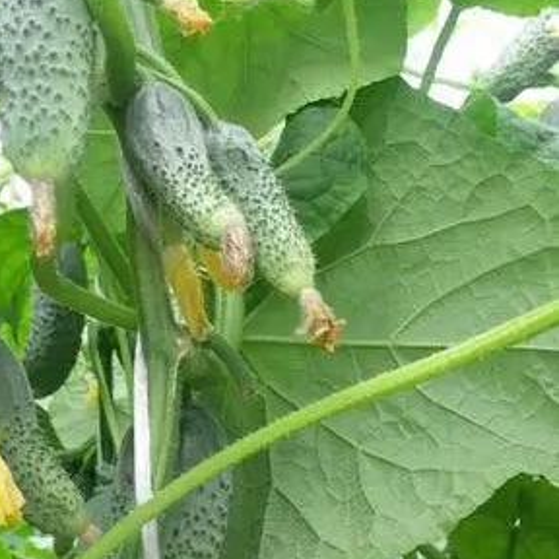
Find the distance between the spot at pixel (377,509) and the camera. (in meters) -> approx. 0.902 m
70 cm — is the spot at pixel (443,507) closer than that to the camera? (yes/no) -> no
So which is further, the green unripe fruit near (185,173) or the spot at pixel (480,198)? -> the spot at pixel (480,198)
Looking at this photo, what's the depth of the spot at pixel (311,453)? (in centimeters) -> approx. 92.0 cm
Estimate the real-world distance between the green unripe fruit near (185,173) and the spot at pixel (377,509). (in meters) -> approx. 0.196 m
